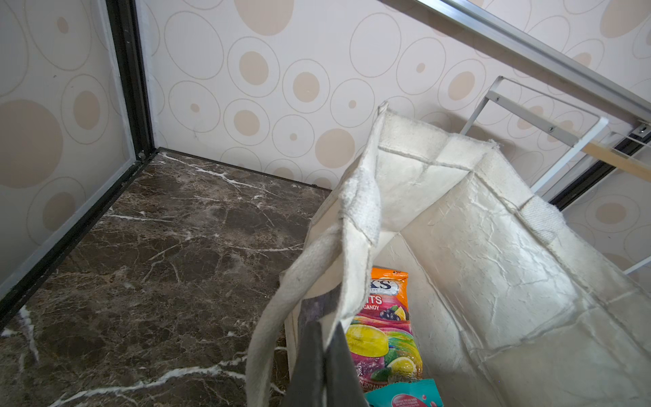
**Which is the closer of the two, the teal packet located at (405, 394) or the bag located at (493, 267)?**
the teal packet

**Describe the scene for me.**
An open fabric tote sits on a dark marbled surface, with colourful packets inside it and dark gripper fingers in front. The walls behind have a pattern of circles. A white frame with a tan bar is at the right.

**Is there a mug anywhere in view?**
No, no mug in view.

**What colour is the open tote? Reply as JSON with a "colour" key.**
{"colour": "off-white"}

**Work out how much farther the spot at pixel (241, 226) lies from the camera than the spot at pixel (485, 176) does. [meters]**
approx. 0.19 m

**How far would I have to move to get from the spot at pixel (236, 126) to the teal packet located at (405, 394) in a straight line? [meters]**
approx. 0.54 m

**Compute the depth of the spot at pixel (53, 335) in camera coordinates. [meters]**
approx. 0.25 m

